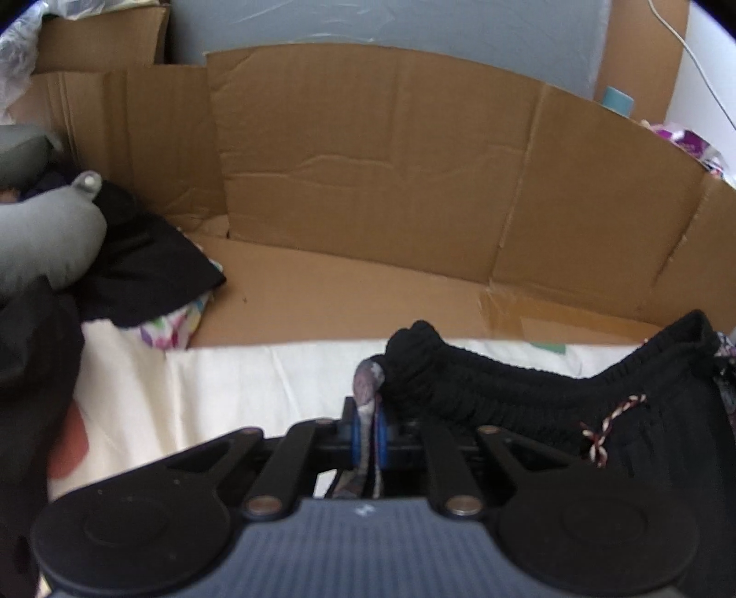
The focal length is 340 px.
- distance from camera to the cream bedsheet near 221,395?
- Roughly 8.3in from the viewpoint.
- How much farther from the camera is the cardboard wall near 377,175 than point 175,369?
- About 3.2in.
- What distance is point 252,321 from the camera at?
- The camera is 11.7in from point 252,321.
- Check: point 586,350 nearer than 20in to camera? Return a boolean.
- true
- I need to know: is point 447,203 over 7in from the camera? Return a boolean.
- true
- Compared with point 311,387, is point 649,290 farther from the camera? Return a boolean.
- true
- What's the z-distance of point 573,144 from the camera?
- Close to 8.9in.
